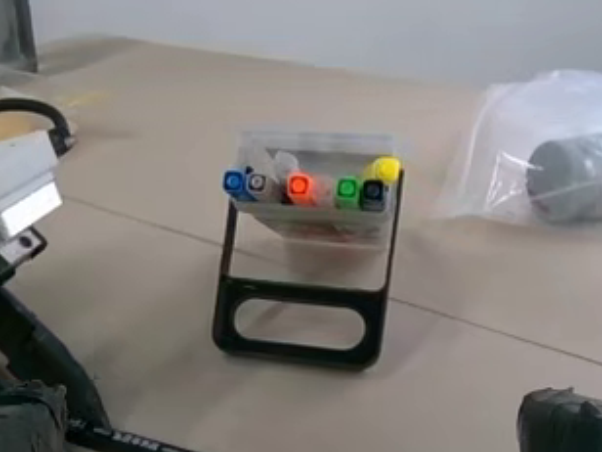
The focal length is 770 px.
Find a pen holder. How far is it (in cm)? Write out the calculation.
Pixel: (321, 190)
Edge pixels: (300, 363), (317, 133)
Apparent span = sqrt((317 - 300)^2 + (363 - 133)^2) = 231 px
Physical span ≈ 10.0 cm
Depth = focal length * physical span / apparent span = 770 * 10.0 / 231 = 33.3 cm
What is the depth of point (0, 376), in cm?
32.4
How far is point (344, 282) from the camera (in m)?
0.387
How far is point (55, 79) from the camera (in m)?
0.738
